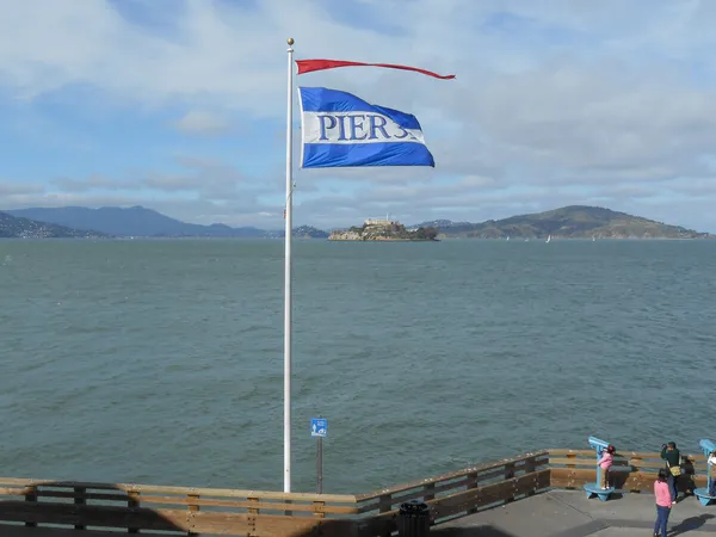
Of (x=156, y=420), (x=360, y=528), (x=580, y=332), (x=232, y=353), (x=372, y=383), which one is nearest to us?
(x=360, y=528)

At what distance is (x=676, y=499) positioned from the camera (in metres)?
15.3

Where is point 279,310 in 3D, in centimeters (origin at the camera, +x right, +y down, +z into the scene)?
(-926, 502, 7469)

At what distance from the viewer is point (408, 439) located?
2877 cm

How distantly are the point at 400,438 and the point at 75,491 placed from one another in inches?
691

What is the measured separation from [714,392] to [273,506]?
1311 inches

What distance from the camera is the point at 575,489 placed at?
1596 cm

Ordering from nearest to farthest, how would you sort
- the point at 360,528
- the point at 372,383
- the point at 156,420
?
the point at 360,528, the point at 156,420, the point at 372,383

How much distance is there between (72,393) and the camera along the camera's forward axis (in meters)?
36.4

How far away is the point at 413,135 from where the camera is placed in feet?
47.9

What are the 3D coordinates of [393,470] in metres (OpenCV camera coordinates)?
(1.41, 8.09, 25.22)

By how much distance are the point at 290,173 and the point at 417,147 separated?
2.97m

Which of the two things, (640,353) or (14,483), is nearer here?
(14,483)

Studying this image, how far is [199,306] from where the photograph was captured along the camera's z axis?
78938 millimetres

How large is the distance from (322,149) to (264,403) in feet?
75.8

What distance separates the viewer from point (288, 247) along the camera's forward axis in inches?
562

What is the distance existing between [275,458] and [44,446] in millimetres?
10413

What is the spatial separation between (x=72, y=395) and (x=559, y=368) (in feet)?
103

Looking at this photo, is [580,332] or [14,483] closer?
[14,483]

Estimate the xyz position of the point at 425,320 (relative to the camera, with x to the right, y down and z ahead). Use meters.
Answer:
(7.22, 5.56, 67.56)

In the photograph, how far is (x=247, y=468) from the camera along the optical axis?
25438 millimetres

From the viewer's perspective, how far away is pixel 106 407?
33.5 m

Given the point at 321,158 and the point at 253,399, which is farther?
the point at 253,399
